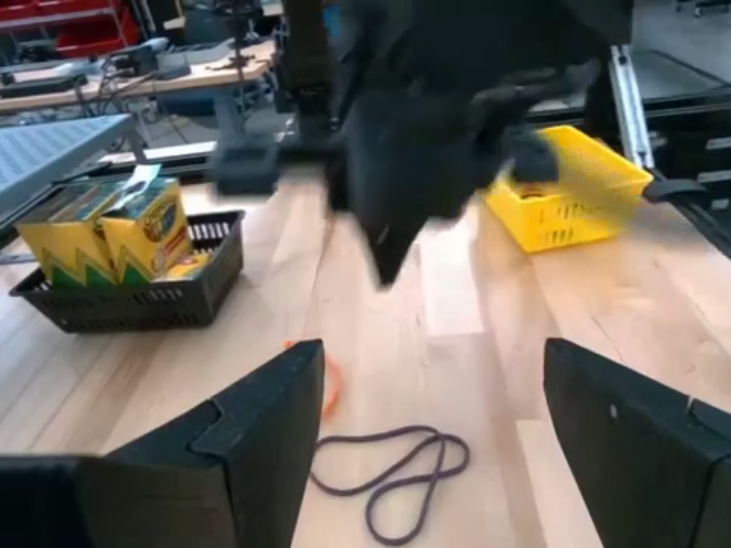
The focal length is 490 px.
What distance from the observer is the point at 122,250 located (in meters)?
0.365

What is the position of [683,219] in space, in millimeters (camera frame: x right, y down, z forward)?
(284, -48, 424)

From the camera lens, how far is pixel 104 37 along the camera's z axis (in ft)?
12.295

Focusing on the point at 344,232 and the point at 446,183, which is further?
the point at 344,232

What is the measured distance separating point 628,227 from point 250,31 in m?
2.261

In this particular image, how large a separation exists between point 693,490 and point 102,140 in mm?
464

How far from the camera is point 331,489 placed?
25.7 cm

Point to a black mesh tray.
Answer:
(131, 294)

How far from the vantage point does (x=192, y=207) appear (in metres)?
0.611

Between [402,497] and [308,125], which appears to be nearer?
[402,497]

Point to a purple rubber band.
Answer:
(389, 463)

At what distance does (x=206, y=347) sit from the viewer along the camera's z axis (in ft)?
1.234

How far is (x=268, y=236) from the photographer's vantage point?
51.4 centimetres

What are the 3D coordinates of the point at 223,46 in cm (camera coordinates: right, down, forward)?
(-60.5, -97.2, 213.9)

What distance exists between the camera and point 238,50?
79.83 inches

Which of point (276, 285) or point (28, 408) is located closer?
point (28, 408)

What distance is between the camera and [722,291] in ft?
1.106

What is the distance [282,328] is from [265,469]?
315mm

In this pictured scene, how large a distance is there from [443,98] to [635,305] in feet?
0.829
